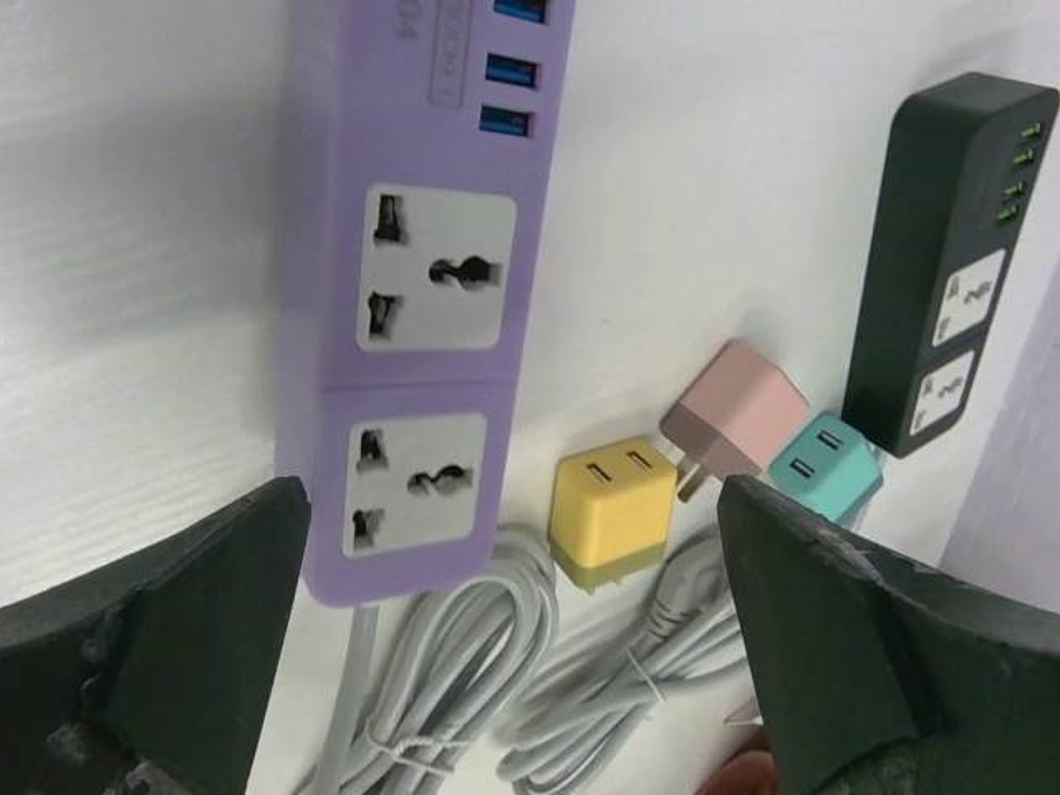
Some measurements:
The teal plug or the pink charger at (731, 423): which one is farther away from the camera? Answer in a sentence.
The teal plug is deeper.
The yellow charger at (615, 481) width in m? Tell me briefly.
Just about 0.044 meters.
please estimate depth for the yellow charger at (615, 481)
I need it in m. Tell me briefly.
0.251 meters, roughly.
